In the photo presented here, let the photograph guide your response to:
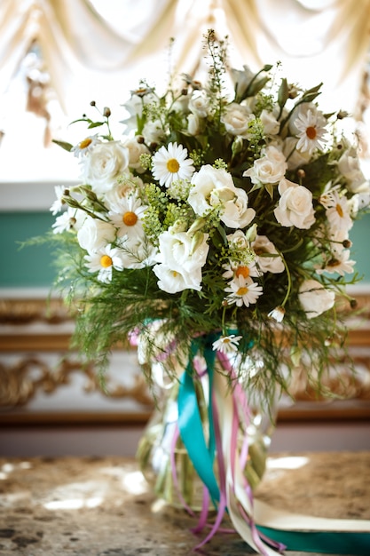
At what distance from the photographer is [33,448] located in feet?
4.90

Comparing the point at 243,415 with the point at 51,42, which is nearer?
the point at 243,415

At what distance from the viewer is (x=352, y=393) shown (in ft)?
4.86

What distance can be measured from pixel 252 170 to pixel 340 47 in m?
0.68

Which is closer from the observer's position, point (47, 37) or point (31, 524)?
point (31, 524)

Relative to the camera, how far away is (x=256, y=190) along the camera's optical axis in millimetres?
927

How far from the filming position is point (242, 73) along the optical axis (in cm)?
98

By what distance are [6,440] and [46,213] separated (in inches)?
20.9

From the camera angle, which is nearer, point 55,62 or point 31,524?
point 31,524

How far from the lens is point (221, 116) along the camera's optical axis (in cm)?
95

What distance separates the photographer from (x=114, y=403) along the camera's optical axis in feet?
4.91

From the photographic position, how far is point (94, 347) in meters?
1.04

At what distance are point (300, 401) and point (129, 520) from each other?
559 millimetres

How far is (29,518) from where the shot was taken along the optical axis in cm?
107

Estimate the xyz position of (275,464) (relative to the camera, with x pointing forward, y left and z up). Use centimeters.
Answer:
(135, -19, -39)

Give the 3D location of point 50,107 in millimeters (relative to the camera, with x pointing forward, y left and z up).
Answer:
(1517, 316, 400)

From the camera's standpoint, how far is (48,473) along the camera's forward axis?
1.29 m

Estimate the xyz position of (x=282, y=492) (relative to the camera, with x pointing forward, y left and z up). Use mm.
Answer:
(1214, -183, -401)

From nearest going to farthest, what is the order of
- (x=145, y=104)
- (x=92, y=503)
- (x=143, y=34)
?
(x=145, y=104) → (x=92, y=503) → (x=143, y=34)

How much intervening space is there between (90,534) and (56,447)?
1.64ft

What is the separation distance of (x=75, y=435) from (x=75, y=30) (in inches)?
35.5

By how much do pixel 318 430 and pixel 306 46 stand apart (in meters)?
0.86

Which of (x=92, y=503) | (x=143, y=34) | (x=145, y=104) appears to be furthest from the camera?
(x=143, y=34)
